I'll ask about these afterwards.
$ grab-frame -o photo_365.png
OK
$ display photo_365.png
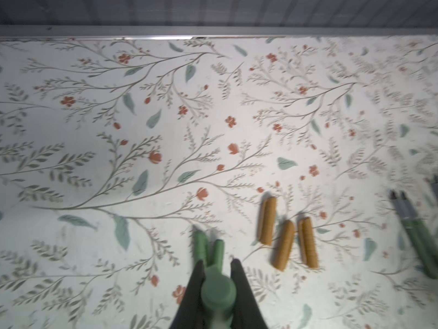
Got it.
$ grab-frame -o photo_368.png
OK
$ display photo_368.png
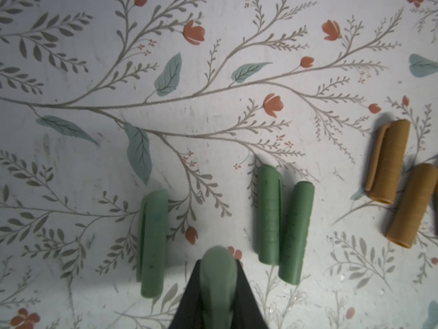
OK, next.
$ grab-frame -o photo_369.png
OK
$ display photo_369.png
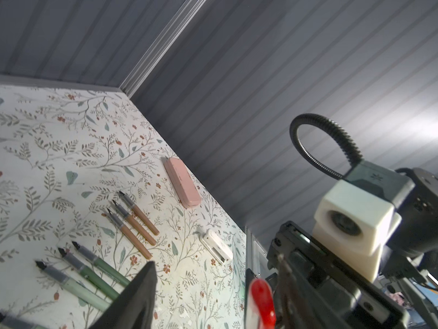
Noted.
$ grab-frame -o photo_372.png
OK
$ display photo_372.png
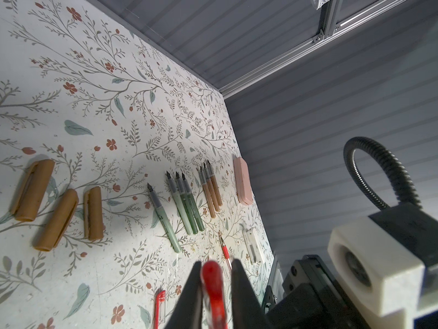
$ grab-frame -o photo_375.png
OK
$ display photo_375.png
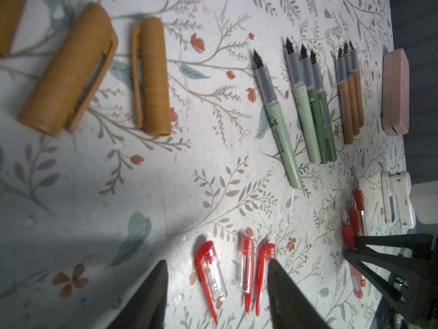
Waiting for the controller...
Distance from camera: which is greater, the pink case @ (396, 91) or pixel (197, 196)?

pink case @ (396, 91)

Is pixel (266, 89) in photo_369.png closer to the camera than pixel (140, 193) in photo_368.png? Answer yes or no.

no

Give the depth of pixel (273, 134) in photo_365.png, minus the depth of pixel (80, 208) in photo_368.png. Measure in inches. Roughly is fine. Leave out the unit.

7

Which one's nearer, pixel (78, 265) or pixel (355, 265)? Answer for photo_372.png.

pixel (355, 265)

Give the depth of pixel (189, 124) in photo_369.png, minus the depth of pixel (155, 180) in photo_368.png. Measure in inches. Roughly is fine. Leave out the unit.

24

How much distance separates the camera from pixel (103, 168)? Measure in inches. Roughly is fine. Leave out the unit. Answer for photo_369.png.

16

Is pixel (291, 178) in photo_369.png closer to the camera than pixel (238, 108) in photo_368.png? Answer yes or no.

no

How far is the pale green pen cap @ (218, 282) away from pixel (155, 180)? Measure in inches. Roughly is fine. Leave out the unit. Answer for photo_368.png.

3

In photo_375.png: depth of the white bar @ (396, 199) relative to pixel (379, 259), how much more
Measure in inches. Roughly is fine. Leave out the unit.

6

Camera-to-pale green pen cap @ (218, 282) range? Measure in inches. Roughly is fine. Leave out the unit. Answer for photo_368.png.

3

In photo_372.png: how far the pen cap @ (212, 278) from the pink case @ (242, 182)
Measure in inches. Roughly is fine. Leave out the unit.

22

